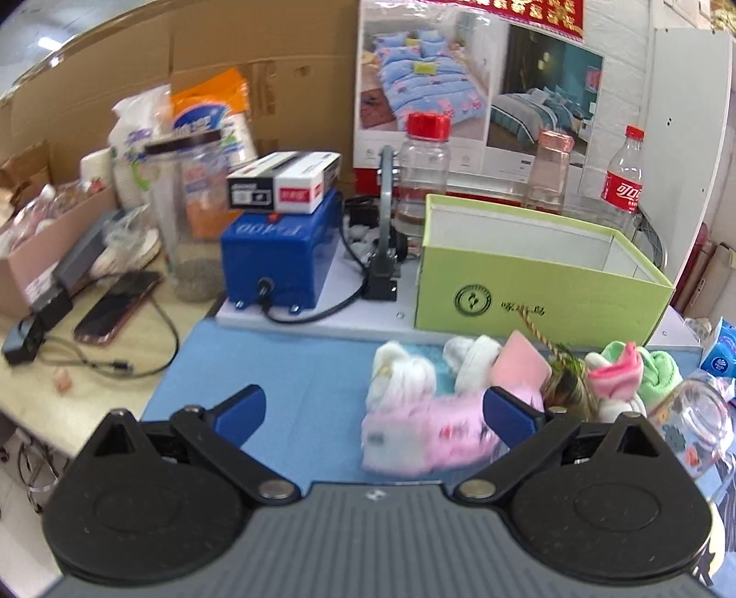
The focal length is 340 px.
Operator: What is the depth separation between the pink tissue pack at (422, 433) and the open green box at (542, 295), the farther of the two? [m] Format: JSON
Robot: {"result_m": 0.140}
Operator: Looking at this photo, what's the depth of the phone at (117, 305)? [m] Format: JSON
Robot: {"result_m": 0.347}
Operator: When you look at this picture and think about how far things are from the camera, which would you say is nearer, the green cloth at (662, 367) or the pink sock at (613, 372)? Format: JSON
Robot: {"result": "pink sock"}
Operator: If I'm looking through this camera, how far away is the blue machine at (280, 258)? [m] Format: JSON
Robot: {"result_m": 0.312}
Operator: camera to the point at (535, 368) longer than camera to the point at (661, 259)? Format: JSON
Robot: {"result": false}
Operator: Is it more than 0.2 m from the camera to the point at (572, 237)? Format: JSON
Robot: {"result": true}
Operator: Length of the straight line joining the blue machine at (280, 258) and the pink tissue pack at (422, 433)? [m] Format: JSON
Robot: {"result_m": 0.223}
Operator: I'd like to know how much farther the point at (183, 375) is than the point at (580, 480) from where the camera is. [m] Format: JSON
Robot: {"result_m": 0.222}
